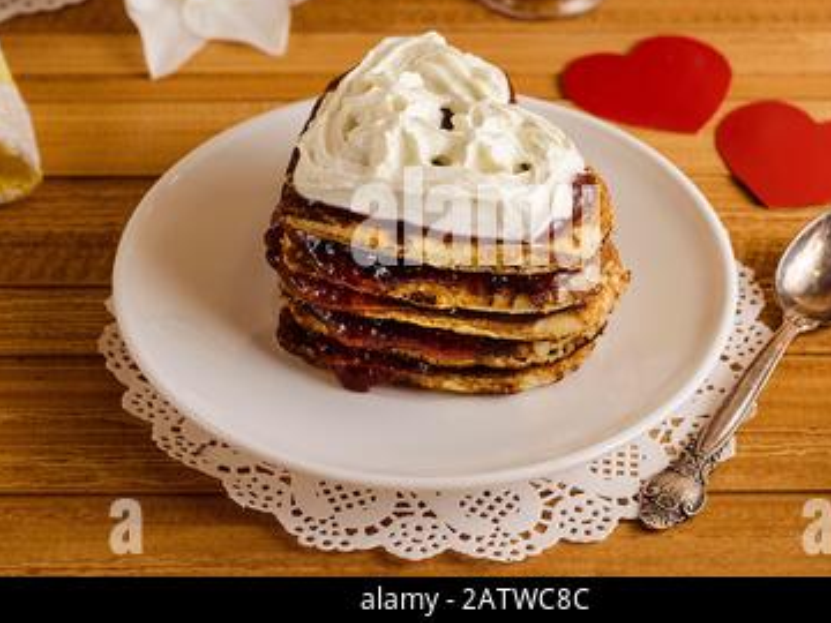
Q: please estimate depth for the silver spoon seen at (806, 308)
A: 694 mm or so.
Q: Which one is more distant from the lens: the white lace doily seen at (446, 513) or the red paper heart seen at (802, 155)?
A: The red paper heart sits farther back.
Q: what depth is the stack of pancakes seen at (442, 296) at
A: 621 mm or so.
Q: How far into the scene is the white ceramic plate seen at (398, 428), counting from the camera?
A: 623 mm from the camera.
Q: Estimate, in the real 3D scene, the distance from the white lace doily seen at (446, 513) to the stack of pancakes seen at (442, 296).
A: I'd say 59 mm.
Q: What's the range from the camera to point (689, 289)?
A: It's about 667 mm away.
